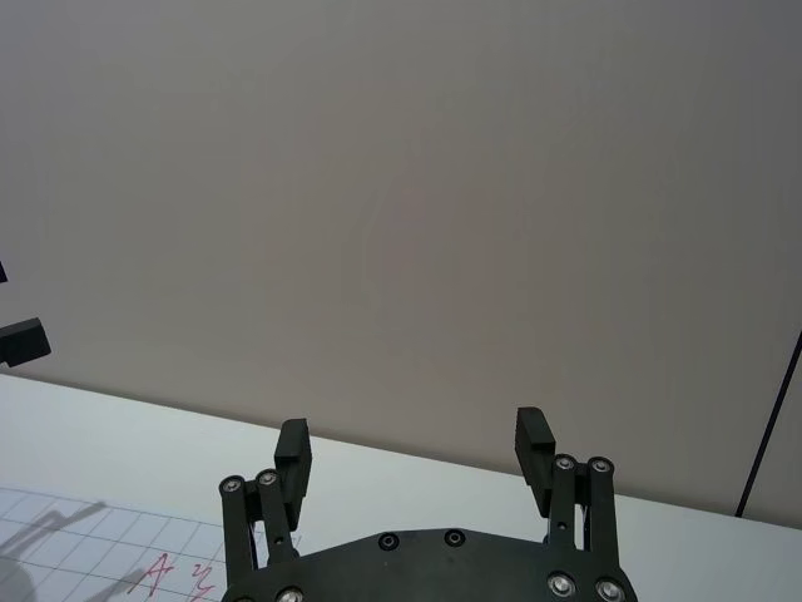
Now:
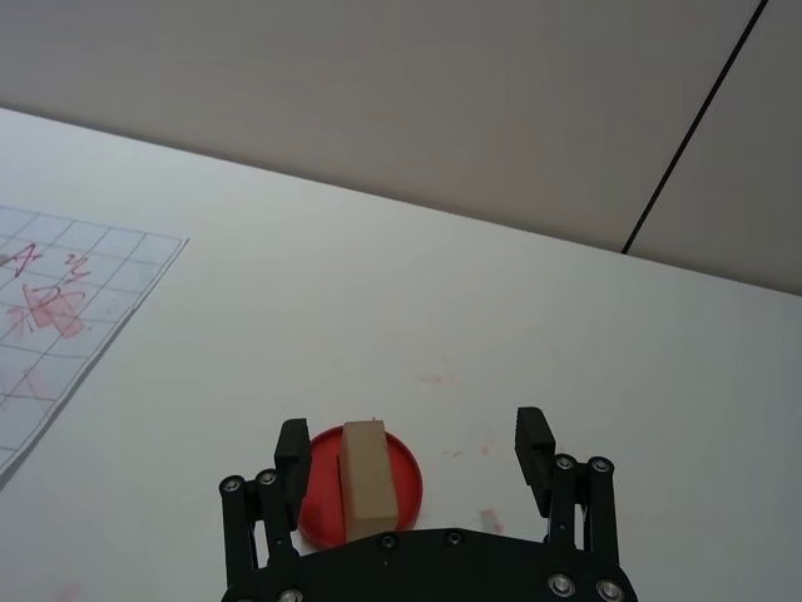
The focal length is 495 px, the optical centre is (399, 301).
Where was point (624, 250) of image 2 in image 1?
[738, 513]
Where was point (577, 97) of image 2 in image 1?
[655, 379]
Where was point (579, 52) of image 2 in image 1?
[649, 345]
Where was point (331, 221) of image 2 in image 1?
[431, 503]
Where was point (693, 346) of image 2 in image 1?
out of view
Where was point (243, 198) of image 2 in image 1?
[347, 483]
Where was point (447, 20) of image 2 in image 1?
[524, 327]
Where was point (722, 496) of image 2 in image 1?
out of view
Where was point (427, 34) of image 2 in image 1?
[508, 338]
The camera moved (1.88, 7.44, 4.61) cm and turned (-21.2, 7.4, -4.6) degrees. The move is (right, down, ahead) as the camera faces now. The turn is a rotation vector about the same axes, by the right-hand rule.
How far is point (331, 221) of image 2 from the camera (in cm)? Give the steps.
Same point in image 1: (431, 503)
Lens distortion: small
Without the rotation = (431, 503) rotated by (21.2, -7.4, 4.6) degrees = (358, 309)
Parallax in y = 309 - 221 = 88 px
Pixels from centre = 309 - 301 = 8 px
Depth = (focal length * move down - pixels from centre * move ahead) / parallax = (495 * 7.44 - 8 * 4.61) / 88 = (3682.8 - 36.88) / 88 = 3645.92 / 88 = 41.4 cm
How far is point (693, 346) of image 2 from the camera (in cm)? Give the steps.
Same point in image 1: out of view, so can't triangulate
Estimated depth ~ 36.2 cm
